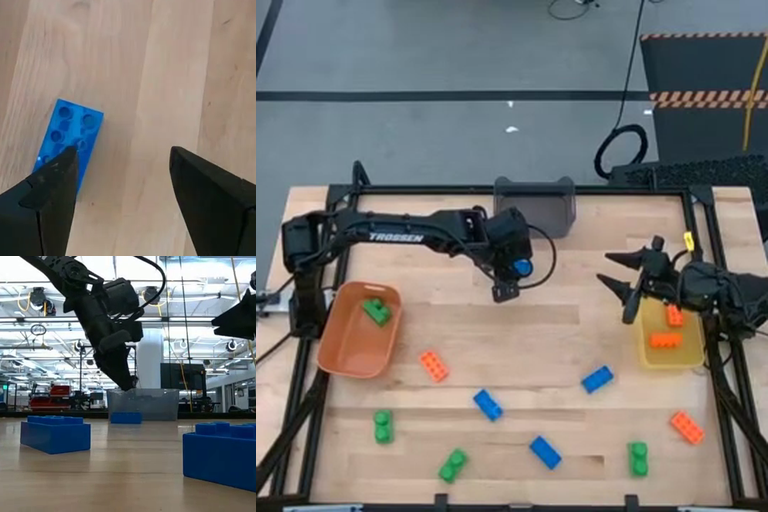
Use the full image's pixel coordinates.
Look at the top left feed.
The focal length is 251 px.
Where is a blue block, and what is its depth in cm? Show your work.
Position in the image: (69, 138)
Edge pixels: (44, 137), (91, 153)
Span in pixels = sqrt((91 - 44)**2 + (153 - 137)**2) = 50 px
True span ~ 3.1 cm
Depth = focal length * true span / span in pixels = 251 * 3.1 / 50 = 15.6 cm
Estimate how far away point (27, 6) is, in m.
0.19
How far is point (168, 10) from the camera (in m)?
0.19
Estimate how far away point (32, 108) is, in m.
0.18
